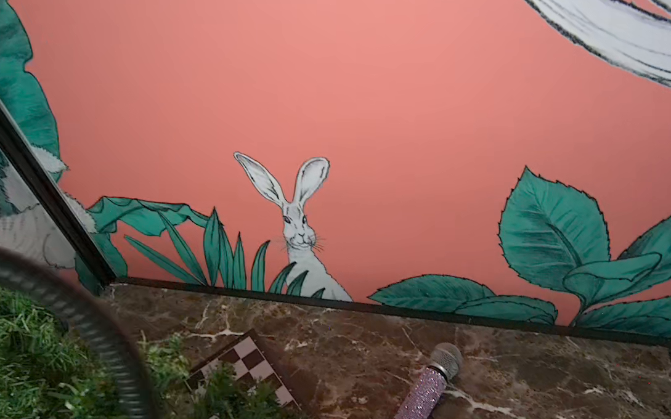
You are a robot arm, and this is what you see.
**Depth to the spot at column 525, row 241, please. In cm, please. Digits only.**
63.9

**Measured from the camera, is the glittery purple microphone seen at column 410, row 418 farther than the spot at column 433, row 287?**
no

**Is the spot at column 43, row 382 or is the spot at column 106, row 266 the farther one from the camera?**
spot at column 106, row 266

